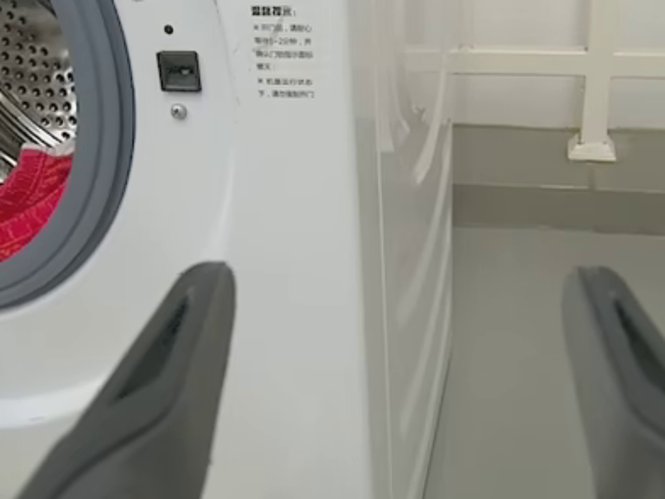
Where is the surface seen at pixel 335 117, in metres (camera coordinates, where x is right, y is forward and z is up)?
(0.000, 0.400, 0.064)

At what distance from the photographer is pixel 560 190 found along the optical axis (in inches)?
46.31

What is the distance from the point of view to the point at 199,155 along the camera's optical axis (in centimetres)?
44.9

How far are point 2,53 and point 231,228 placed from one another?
476mm

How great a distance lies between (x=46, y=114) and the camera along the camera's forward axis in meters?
0.833

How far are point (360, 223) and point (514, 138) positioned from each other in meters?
0.911

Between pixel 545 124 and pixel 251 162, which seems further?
pixel 545 124

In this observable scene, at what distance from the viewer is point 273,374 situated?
1.590 ft

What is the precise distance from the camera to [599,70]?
1.150 meters

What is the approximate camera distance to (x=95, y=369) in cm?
54.4

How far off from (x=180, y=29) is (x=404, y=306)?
250 mm

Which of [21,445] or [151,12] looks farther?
[21,445]

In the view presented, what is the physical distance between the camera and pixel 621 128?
1.327 meters

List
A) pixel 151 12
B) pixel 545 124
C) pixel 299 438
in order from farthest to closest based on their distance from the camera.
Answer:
pixel 545 124 → pixel 299 438 → pixel 151 12

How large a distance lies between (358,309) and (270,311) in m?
0.050

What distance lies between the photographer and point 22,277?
519 mm

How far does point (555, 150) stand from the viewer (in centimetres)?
126.7

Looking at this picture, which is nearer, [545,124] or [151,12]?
[151,12]

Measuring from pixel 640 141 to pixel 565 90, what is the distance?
0.155 meters

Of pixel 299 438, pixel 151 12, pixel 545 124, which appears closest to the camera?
pixel 151 12

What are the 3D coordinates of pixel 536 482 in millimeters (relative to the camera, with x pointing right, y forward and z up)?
(186, 777, -212)

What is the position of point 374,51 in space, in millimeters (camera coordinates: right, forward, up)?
(21, 419, 102)
